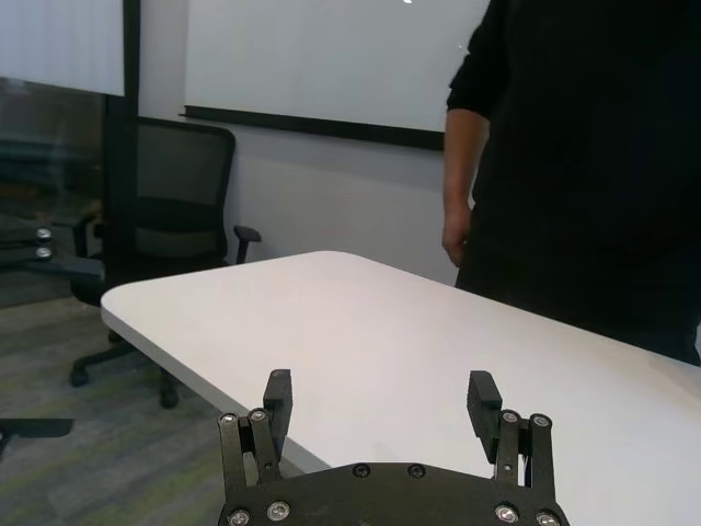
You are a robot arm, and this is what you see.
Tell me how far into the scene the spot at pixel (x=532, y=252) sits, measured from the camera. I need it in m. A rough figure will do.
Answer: 0.63 m
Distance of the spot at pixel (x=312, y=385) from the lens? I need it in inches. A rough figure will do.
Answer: 13 in
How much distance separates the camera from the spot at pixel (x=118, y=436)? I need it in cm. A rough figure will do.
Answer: 119 cm
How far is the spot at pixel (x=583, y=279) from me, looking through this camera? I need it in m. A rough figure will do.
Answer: 0.59 m
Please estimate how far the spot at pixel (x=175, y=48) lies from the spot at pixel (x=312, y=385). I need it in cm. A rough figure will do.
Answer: 189 cm
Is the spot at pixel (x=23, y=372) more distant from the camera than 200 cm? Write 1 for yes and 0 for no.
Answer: 0
